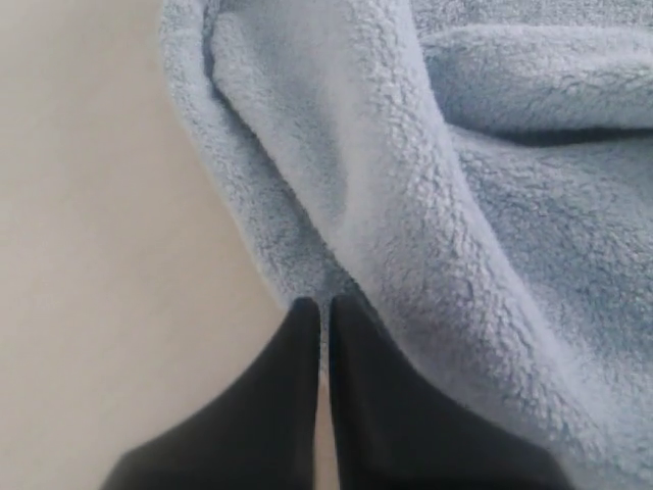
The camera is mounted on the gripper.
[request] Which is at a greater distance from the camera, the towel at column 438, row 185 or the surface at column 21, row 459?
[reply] The surface at column 21, row 459.
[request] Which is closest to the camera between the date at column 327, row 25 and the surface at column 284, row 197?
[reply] Not visible.
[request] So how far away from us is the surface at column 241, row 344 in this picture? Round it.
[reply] ~16 cm.
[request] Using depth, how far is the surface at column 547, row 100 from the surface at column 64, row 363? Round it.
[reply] ~17 cm.
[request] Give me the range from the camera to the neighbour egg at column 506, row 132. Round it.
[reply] Not in frame.
